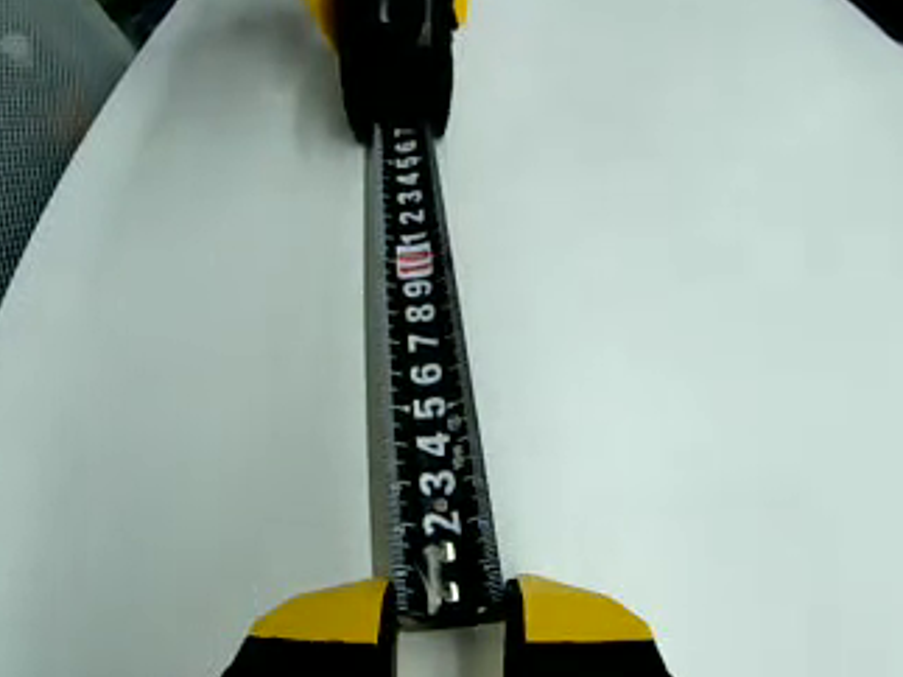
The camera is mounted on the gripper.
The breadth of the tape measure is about 26 mm.
